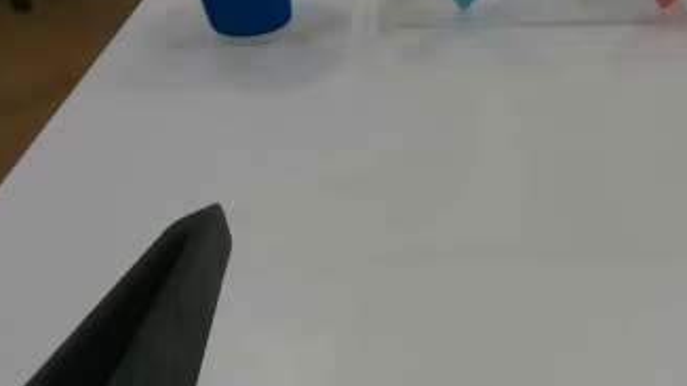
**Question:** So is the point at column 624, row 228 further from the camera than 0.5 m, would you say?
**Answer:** no

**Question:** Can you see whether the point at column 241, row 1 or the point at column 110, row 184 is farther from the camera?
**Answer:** the point at column 241, row 1

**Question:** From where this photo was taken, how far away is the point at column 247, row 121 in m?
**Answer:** 0.432 m

